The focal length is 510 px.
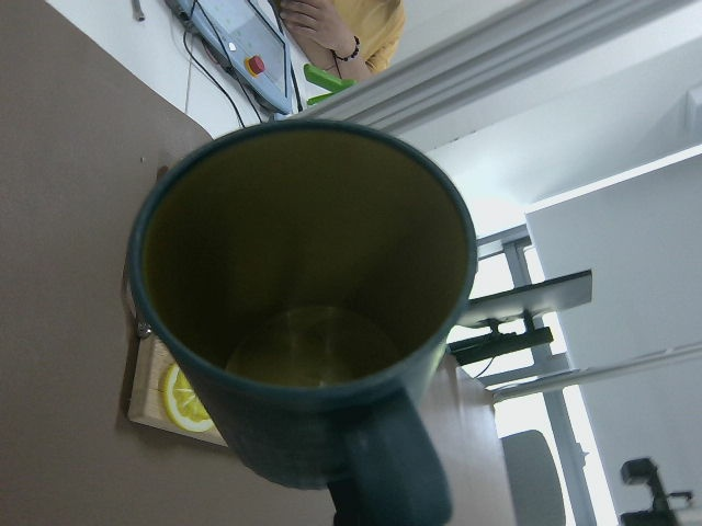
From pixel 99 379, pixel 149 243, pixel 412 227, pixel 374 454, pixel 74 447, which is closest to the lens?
pixel 374 454

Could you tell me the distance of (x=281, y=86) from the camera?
0.978 meters

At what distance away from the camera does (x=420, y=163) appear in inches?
4.94

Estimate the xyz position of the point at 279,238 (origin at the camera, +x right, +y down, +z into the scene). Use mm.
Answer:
(-22, -8, 156)

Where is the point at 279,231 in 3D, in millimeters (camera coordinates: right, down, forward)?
(-22, -10, 154)

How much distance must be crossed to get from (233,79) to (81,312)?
24.77 inches

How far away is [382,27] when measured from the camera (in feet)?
4.714

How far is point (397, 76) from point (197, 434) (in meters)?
0.358

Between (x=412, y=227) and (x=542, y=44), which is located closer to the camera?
(x=412, y=227)

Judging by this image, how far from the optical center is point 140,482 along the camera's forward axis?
34.5 centimetres

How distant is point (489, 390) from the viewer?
1.511 metres

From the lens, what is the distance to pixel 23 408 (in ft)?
0.951

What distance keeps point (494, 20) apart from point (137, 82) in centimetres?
32.4

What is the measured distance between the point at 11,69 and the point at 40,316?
177 millimetres

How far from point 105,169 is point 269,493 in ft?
1.026

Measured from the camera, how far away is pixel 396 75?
1.576 ft

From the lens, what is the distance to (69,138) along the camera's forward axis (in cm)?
38.0

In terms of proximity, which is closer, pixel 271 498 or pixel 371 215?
pixel 371 215

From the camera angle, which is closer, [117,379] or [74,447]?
[74,447]

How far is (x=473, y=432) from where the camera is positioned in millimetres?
1190

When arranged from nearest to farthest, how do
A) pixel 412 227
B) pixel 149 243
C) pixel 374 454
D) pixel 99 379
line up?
1. pixel 374 454
2. pixel 149 243
3. pixel 412 227
4. pixel 99 379

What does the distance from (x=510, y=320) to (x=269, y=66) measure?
0.835 meters

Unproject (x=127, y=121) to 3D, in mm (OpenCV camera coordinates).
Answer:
(-195, -127, 444)
